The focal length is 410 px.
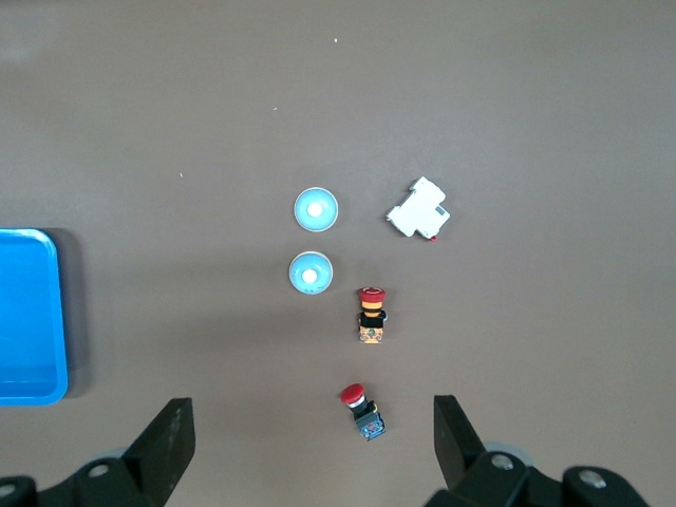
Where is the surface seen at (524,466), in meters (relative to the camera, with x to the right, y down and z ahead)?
(0.046, 0.053, 0.102)

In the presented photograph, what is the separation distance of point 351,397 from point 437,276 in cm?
22.0

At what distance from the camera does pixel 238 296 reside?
0.614m

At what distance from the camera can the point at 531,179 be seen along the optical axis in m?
0.590

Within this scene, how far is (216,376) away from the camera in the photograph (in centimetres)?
62.8

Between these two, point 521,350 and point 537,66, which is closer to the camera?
point 537,66

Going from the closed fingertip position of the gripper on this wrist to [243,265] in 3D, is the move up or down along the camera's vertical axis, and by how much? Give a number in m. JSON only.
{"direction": "up", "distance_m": 0.044}

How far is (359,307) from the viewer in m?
0.615

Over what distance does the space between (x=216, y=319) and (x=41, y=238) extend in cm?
26.5

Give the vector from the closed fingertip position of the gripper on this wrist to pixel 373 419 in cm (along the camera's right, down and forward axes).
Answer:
(5.9, 18.4, 43.9)

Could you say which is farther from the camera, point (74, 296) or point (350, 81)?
point (74, 296)

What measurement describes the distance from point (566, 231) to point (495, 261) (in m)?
0.112

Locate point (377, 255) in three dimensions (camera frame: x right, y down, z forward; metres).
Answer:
(0.055, 0.000, 0.606)

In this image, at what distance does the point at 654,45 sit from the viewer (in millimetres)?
566

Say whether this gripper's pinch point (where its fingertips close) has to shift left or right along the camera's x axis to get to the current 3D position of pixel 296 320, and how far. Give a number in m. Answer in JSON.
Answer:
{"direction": "left", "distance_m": 0.056}

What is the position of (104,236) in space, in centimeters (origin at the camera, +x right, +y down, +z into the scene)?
(-35.2, -2.8, 60.5)

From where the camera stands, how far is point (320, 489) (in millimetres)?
648

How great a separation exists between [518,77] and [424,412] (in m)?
0.513

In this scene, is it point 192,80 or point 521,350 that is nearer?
point 192,80

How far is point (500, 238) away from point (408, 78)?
10.45 inches

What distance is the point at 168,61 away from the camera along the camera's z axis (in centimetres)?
57.7

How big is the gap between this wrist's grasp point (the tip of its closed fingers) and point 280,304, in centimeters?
45.9

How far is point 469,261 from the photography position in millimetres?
604

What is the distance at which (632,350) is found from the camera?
61.7 centimetres

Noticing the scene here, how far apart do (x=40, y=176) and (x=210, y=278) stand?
0.949 ft
